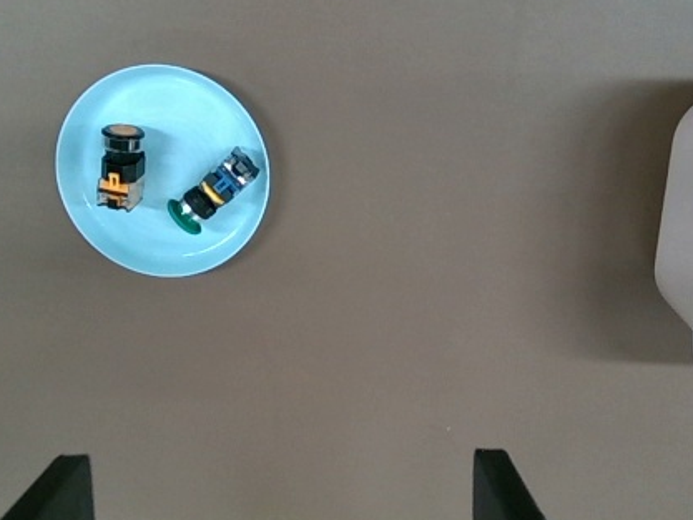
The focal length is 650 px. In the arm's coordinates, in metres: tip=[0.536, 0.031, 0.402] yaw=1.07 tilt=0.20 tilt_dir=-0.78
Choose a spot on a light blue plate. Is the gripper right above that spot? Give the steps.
Light blue plate: pixel (191, 120)
Going straight down, the gripper lands at: (340, 162)
Error right in the image: about -0.127 m
Error up in the image: about 0.038 m
Image right, in the arm's axes = (cos(yaw), sin(yaw)) = (cos(1.07), sin(1.07)) = (0.480, 0.877)
Image up, in the arm's axes = (-sin(yaw), cos(yaw)) = (-0.877, 0.480)
Move = error right * image right + error up * image up = -0.127 * (0.480, 0.877) + 0.038 * (-0.877, 0.480) = (-0.094, -0.093) m
New position = tip + move = (0.536, 0.031) + (-0.094, -0.093) = (0.442, -0.062) m
Length of the move = sqrt((-0.094)^2 + (-0.093)^2) = 0.132 m
Lined up (within 0.02 m)? 0.132 >= 0.02, so no
